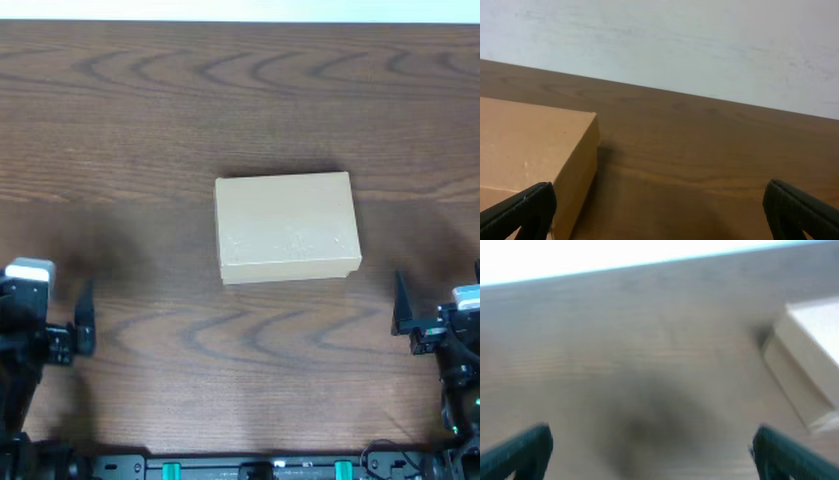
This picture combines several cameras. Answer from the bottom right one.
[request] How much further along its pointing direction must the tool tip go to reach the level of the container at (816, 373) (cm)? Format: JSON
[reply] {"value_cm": 15}
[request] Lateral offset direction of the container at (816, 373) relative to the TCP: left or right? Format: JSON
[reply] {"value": "right"}
